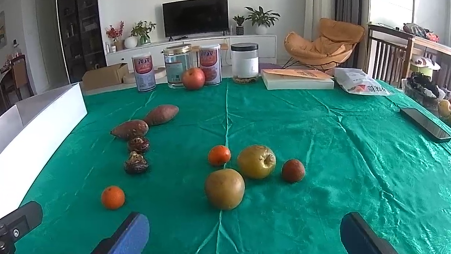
> Is the small reddish fruit near (292, 170)'s width bigger than 1 cm? Write 1 for yes and 0 for no.
1
> The red apple near (193, 78) is how far from the camera? [cm] Answer in a sentence.
The distance from the camera to the red apple near (193, 78) comes out to 60 cm.
> Find the distance between the green tablecloth near (277, 123) and the small reddish fruit near (292, 170). [cm] Use a full sentence.
The 3D distance between the green tablecloth near (277, 123) and the small reddish fruit near (292, 170) comes to 17 cm.
> Quick one: the green tablecloth near (277, 123) or the small reddish fruit near (292, 170), which is farther out from the camera? Use a full sentence.
Between the green tablecloth near (277, 123) and the small reddish fruit near (292, 170), the one that lies farther from the camera is the green tablecloth.
